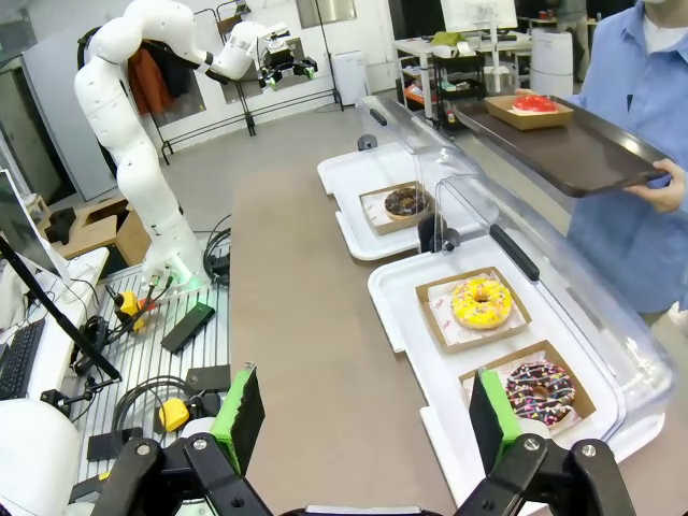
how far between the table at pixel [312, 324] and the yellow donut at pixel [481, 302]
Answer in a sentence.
The 3D distance between the table at pixel [312, 324] and the yellow donut at pixel [481, 302] comes to 0.275 m.
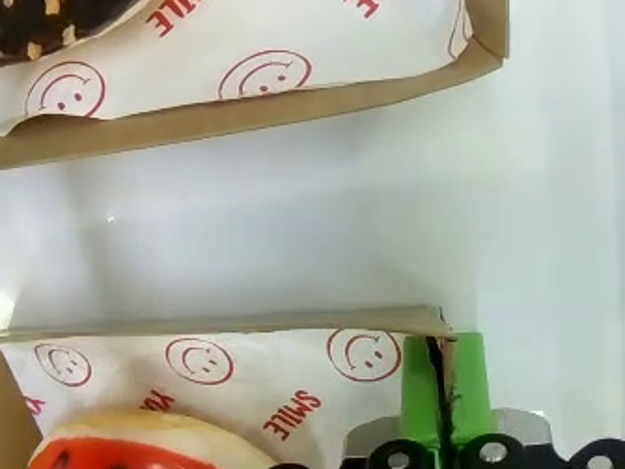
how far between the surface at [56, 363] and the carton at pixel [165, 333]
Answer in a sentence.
The 3D distance between the surface at [56, 363] and the carton at pixel [165, 333] comes to 0.036 m.
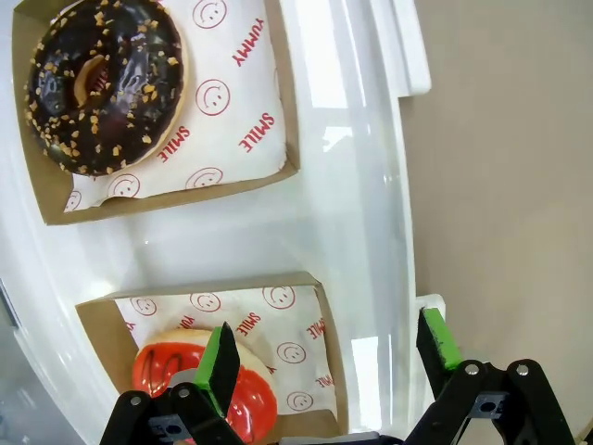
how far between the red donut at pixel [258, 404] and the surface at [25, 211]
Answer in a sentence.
The 3D distance between the red donut at pixel [258, 404] and the surface at [25, 211] comes to 0.198 m.
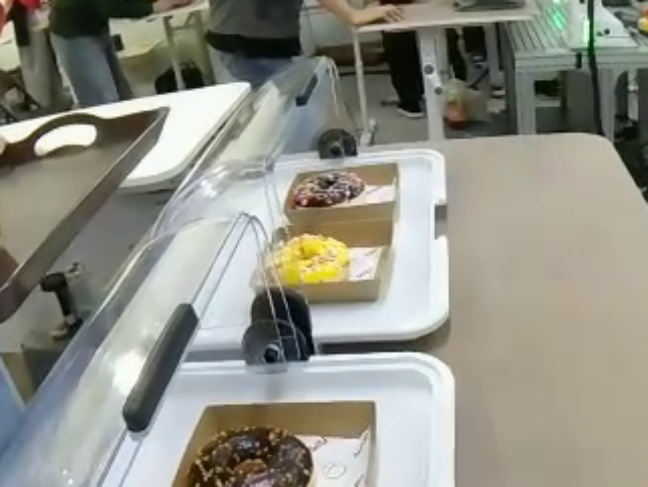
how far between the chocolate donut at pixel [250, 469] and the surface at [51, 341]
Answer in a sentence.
The 3D distance between the chocolate donut at pixel [250, 469] and the surface at [51, 341] comes to 1.308 m.
